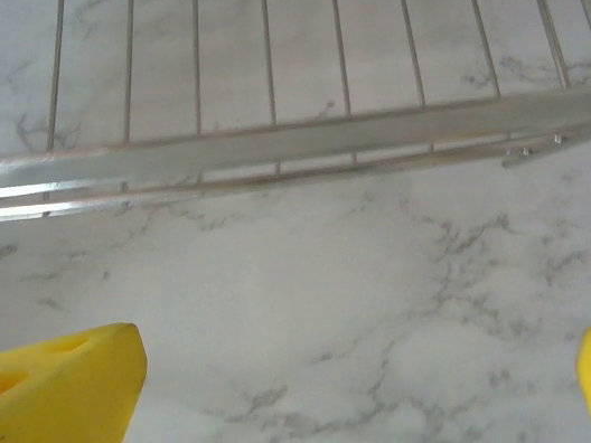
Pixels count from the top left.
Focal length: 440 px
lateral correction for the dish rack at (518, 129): Right by 3.2 cm
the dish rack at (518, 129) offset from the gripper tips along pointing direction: 1.6 cm
